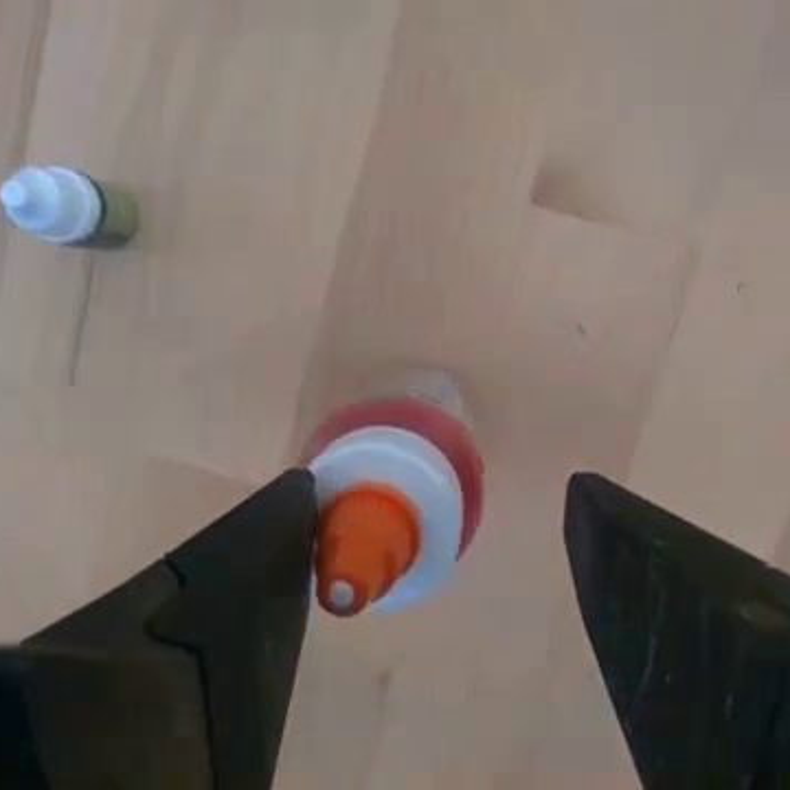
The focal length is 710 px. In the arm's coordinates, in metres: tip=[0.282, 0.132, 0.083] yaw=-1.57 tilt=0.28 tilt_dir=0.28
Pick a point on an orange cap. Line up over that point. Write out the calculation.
Orange cap: at (367, 534)
Spot straight below the gripper: (436, 512)
Gap right in the picture: about -0.009 m
Gap up in the picture: about 0.000 m
Picture right, in the arm's axes = (cos(yaw), sin(yaw)) = (cos(-1.57), sin(-1.57)) = (0.001, -1.000)
Picture up, in the arm's axes = (-sin(yaw), cos(yaw)) = (1.000, 0.001)
Move = gap right * picture right + gap up * picture up = -0.009 * (0.001, -1.000) + 0.000 * (1.000, 0.001) = (0.000, 0.009) m
Target = tip + move = (0.282, 0.132) + (0.000, 0.009) = (0.282, 0.141) m
Length of the move = sqrt(0.000^2 + 0.009^2) = 0.009 m
Lined up before the move (within 0.02 m)? 0.009 < 0.02, so yes
